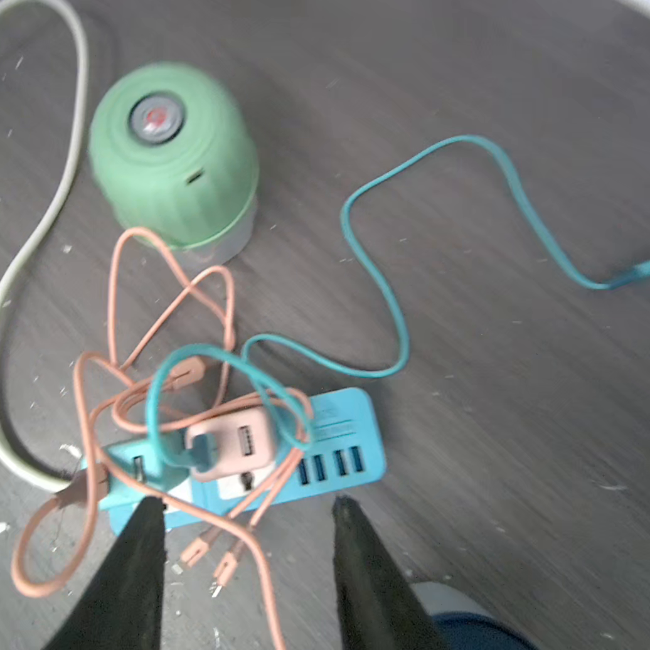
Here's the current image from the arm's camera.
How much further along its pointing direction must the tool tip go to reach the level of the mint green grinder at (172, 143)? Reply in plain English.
14.6 centimetres along the approach axis.
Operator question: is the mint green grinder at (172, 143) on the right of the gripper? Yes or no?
No
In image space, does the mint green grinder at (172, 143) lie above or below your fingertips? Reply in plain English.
In the 2D image, the mint green grinder at (172, 143) is above the fingertips.
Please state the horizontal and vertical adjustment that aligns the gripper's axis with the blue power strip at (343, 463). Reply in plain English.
Move the gripper 4.0 centimetres right and 10.6 centimetres down.
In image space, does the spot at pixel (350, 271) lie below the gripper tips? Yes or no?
No.
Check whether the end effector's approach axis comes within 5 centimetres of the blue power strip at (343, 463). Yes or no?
No
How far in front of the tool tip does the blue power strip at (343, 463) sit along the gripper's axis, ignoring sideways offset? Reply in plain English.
That'd be 10.7 centimetres.
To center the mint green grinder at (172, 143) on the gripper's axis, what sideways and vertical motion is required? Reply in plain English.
You'd move 4.9 centimetres left and 5.0 centimetres up.
